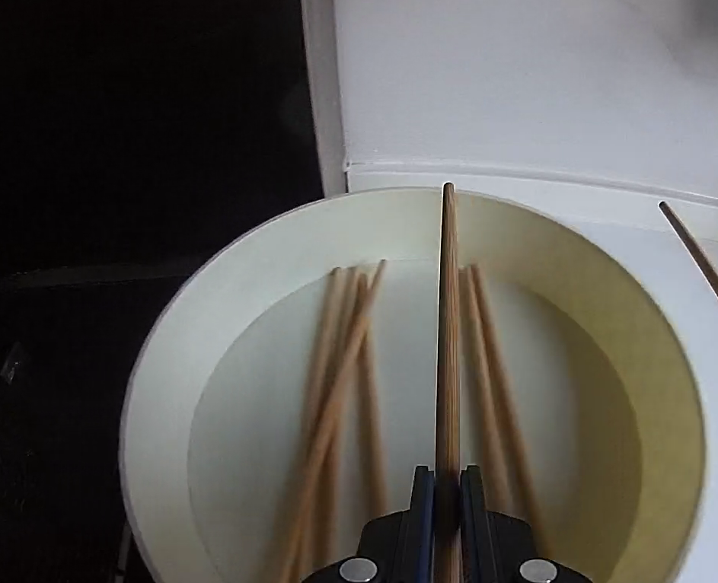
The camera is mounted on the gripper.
**Question:** What depth does the camera see the surface at column 447, row 315 at? Round it.
**Answer:** 6 inches

**Question:** Which is nearer in depth, the surface at column 603, row 201 or the surface at column 530, row 46?
**Answer:** The surface at column 530, row 46

**Question:** which is deeper the surface at column 159, row 528 or the surface at column 266, row 161
**Answer:** The surface at column 266, row 161

**Question:** which one closer to camera, the surface at column 399, row 475 or the surface at column 290, row 154?
**Answer:** The surface at column 399, row 475

**Question:** How far is the surface at column 266, row 161 located from the surface at column 530, row 46? Round it.
**Answer:** 8 inches

